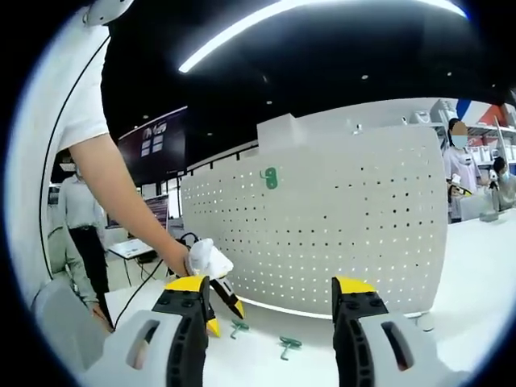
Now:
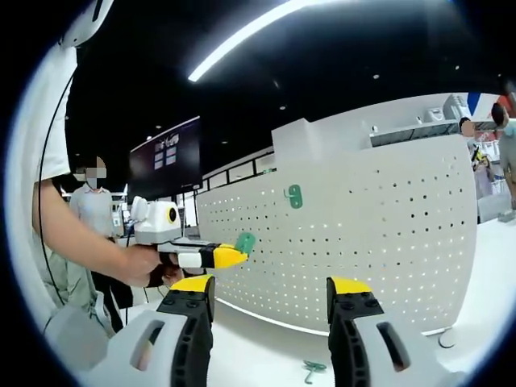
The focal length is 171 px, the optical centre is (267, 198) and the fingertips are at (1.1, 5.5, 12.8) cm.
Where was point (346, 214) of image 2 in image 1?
[328, 205]
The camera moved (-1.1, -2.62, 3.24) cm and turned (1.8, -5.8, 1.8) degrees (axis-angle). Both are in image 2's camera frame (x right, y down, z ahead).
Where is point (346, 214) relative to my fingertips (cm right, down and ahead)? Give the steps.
Match in image 1: (328, 205)
Lens distortion: small
Corrected for the turn = (328, 205) rotated by (-1.8, 5.8, -1.8) degrees = (349, 209)
Shift in y = 209 - 214 = -5 px, too small to triangulate
Depth: about 26.3 cm
Right of the camera: about 13.2 cm
Down from the camera: about 2.6 cm
Offset = (right, down, depth) - fingertips = (13.2, 2.6, 26.3) - (1.1, 5.5, 12.8) = (12.1, -2.9, 13.5) cm
Between the fingers? no
